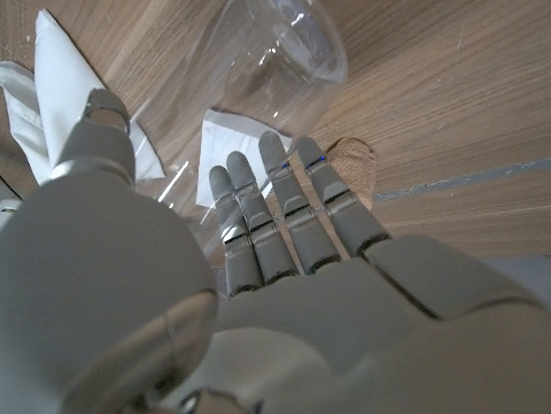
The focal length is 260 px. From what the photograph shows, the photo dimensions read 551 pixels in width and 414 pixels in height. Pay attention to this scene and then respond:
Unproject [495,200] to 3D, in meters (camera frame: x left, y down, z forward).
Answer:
(-0.290, -0.007, 0.376)

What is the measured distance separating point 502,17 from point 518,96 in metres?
0.077

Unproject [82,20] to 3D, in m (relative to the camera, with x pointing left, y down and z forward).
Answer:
(0.190, -0.168, 0.235)

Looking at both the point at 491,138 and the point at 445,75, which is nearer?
the point at 445,75

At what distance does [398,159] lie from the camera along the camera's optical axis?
13.19 inches

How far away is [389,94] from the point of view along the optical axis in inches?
10.36

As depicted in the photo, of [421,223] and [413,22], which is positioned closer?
[413,22]

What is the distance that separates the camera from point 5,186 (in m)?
0.632

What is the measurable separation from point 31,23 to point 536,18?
43.7cm

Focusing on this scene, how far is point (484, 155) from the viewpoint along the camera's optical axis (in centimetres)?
31.3

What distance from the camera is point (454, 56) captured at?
0.228 metres

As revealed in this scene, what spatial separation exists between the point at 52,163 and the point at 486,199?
0.557m

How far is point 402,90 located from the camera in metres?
0.257

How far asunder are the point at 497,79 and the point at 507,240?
326 millimetres

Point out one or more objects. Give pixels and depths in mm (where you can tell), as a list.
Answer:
- beige cap (354, 161): 301 mm
- clear bottle (273, 52)

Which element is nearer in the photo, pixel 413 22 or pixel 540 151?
pixel 413 22

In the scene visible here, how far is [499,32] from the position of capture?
0.690 ft

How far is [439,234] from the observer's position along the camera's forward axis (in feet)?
1.571
